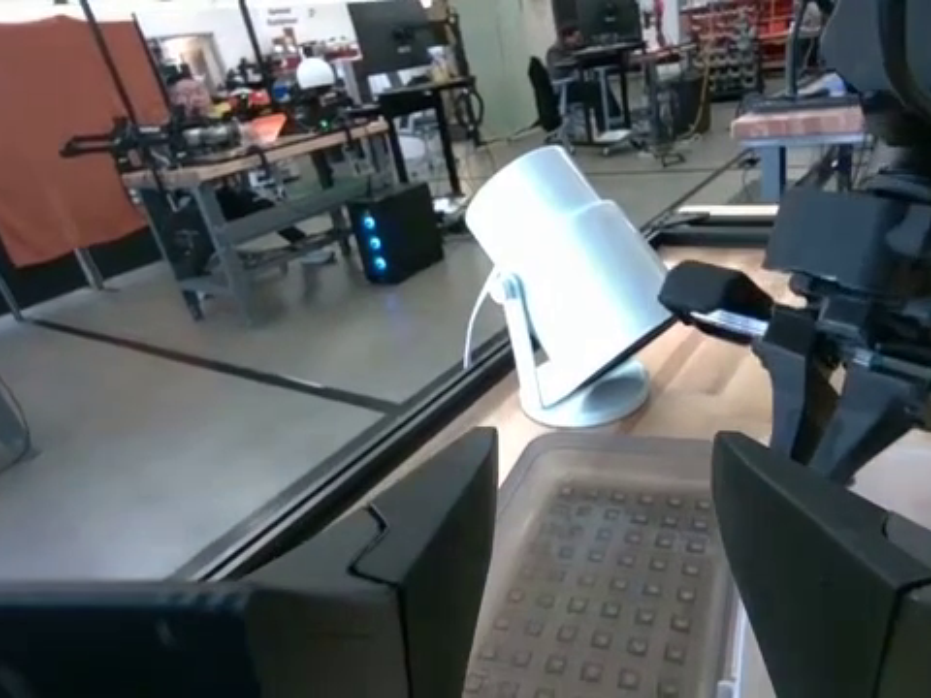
the white cylinder at (557, 235) camera depth: 41.1 cm
the white cylinder at (557, 235) left/right of gripper: left
